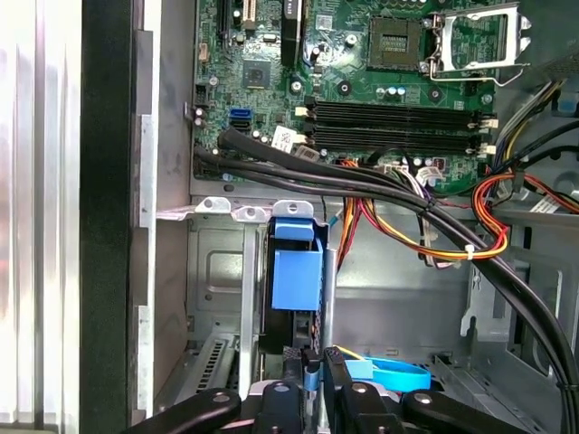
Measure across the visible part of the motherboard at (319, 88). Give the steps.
Real size ≈ 24.2 cm
Endpoints: (194, 83), (493, 97)
Size in pixels = √((493 − 194)² + (97 − 83)²) = 299 px
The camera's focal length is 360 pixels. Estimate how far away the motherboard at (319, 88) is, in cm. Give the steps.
Depth = focal length × real size ÷ size in pixels = 360 × 24.2 ÷ 299 = 29.1 cm
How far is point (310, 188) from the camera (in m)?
0.222
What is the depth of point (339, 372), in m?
0.129
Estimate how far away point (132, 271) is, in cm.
14.0
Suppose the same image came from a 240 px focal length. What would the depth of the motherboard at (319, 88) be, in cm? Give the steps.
Depth = focal length × real size ÷ size in pixels = 240 × 24.2 ÷ 299 = 19.4 cm
